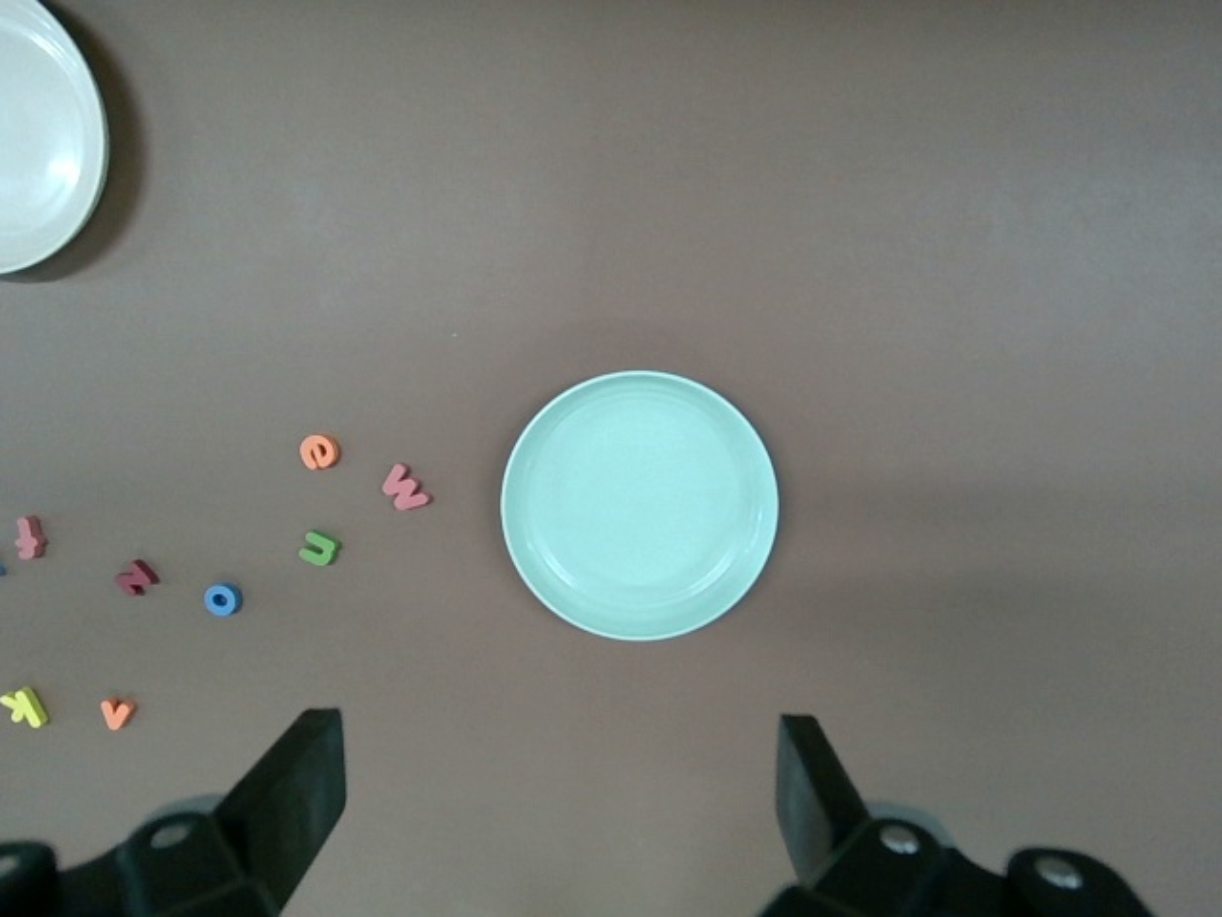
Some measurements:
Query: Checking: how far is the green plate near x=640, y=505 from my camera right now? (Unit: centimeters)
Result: It's roughly 54.9 centimeters from the lens.
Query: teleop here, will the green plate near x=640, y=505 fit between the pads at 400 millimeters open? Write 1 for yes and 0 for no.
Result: 1
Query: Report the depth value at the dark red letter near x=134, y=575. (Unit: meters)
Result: Somewhere near 0.575 meters.
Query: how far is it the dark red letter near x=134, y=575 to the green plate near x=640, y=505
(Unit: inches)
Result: Straight line: 15.8 inches.
